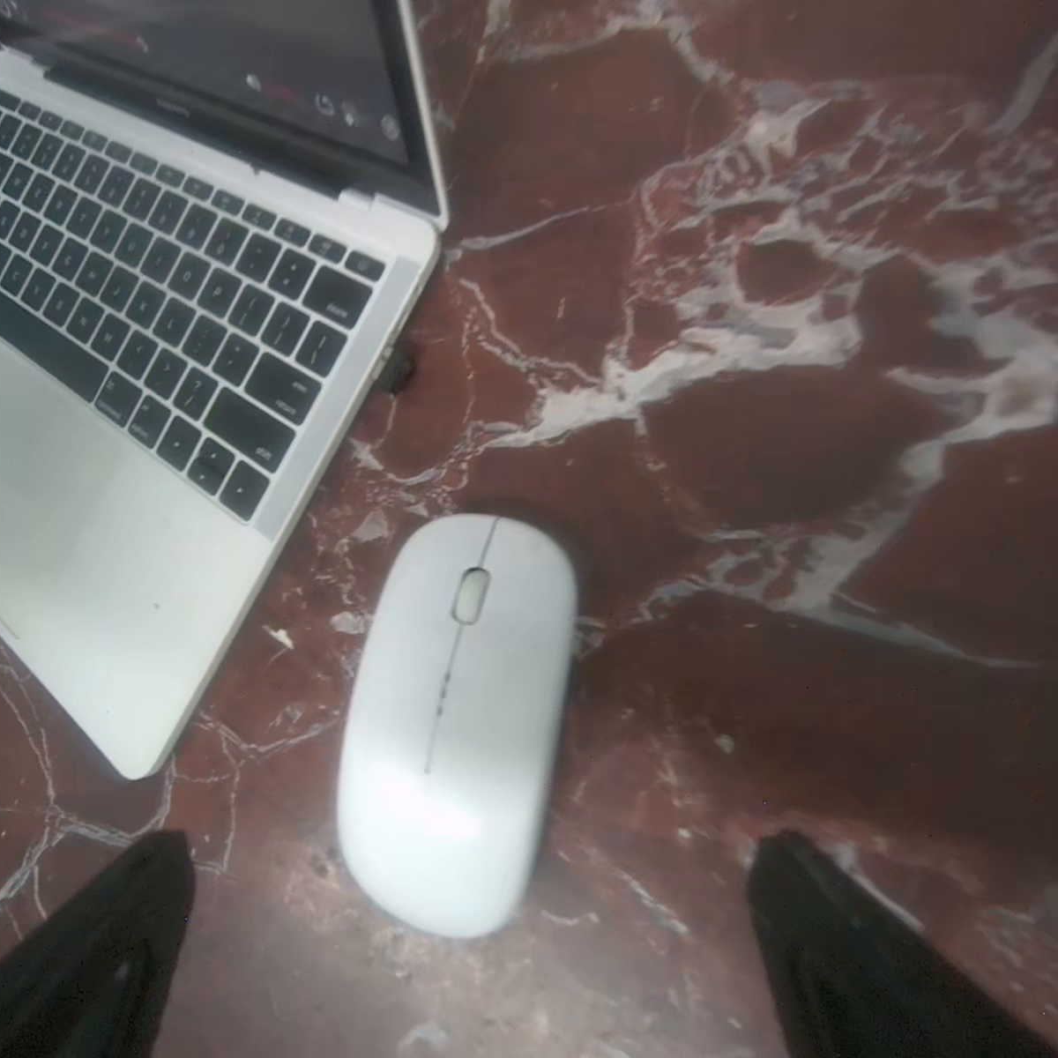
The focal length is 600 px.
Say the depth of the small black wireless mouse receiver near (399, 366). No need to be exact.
Approx. 20 centimetres
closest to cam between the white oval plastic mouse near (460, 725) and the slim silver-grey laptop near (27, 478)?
The white oval plastic mouse
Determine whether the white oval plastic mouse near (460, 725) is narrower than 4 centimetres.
No
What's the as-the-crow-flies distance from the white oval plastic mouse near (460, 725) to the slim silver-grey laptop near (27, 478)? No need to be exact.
Approx. 22 centimetres
